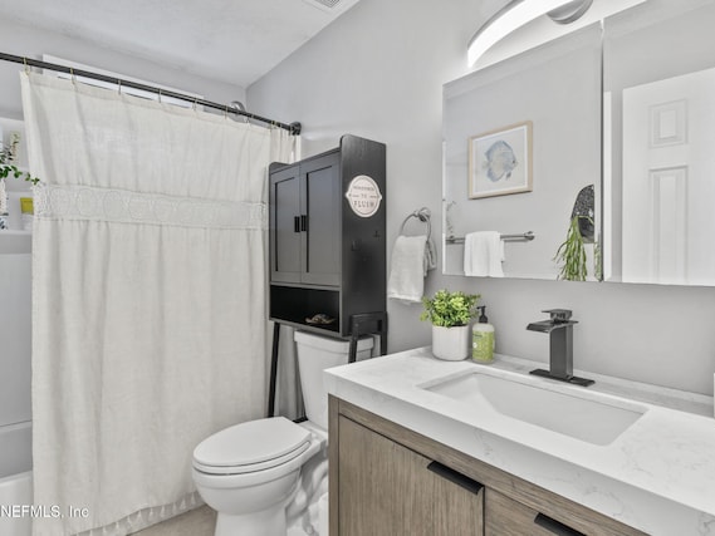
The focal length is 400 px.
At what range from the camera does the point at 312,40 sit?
224 centimetres

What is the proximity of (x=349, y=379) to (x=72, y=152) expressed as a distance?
154cm

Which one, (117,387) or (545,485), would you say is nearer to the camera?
(545,485)

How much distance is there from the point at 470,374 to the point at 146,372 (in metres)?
1.48

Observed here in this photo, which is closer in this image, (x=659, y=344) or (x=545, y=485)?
(x=545, y=485)

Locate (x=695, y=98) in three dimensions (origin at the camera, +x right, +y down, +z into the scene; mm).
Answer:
(816, -410, 979)

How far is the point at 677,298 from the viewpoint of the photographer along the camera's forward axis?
1.04m

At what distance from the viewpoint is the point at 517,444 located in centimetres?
75

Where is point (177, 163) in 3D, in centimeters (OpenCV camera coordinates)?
(-89, -51, 196)

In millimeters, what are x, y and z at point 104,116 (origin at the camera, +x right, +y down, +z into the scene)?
(-1125, -677, 1768)

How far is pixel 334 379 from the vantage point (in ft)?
3.89

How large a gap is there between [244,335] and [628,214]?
5.85 feet

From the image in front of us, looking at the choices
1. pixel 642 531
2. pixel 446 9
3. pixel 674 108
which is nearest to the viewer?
pixel 642 531

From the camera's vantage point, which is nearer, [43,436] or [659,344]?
[659,344]

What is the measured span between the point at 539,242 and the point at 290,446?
48.2 inches

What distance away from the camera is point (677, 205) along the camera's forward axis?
39.5 inches

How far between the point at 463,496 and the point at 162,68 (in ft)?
9.36

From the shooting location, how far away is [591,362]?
119 centimetres

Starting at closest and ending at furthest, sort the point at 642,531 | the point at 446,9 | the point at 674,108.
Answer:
1. the point at 642,531
2. the point at 674,108
3. the point at 446,9

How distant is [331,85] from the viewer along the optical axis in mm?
2127

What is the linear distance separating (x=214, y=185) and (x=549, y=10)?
1613mm

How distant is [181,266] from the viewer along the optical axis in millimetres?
1957

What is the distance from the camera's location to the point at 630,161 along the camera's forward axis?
1.08 metres
